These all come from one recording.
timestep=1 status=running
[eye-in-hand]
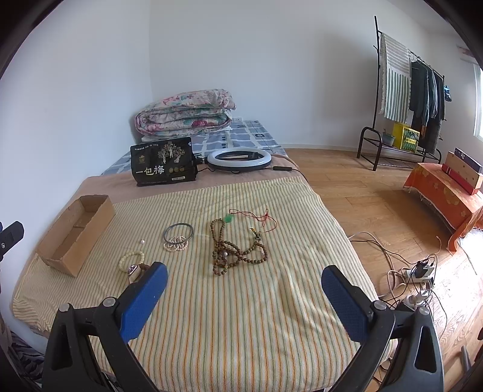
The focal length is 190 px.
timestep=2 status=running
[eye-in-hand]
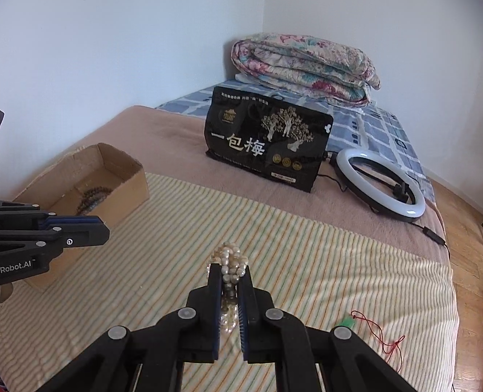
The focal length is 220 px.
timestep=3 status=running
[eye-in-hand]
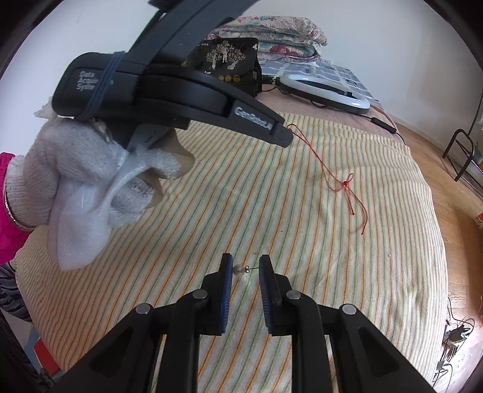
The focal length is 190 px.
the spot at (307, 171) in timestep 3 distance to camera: 22 centimetres
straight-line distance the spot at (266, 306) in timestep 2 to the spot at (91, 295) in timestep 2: 26 centimetres
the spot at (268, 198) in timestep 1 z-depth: 51 centimetres
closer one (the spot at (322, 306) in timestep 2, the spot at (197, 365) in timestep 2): the spot at (197, 365) in timestep 2
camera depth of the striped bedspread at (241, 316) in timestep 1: 25 centimetres
